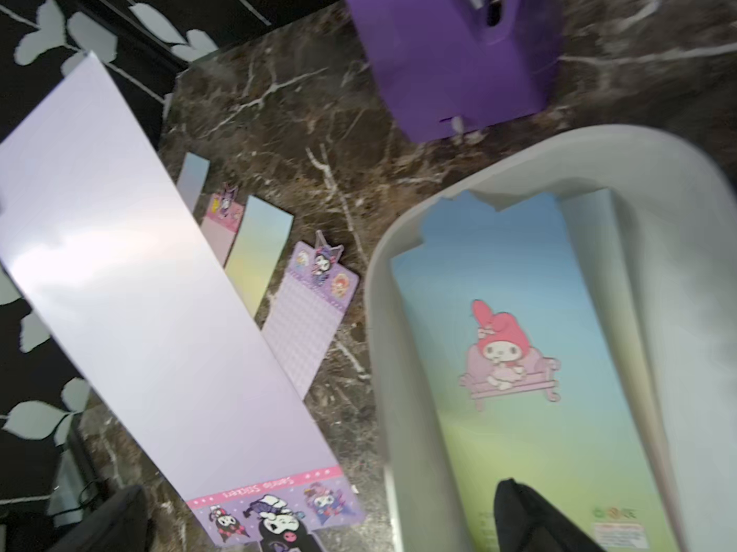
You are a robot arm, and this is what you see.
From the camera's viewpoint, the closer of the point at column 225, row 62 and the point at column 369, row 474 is the point at column 369, row 474.
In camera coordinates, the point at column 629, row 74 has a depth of 0.247 meters.
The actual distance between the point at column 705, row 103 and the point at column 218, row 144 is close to 0.526 meters.
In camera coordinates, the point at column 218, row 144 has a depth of 0.531 meters.
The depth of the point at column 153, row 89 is 0.706 meters.
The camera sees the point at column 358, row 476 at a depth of 0.280 meters.
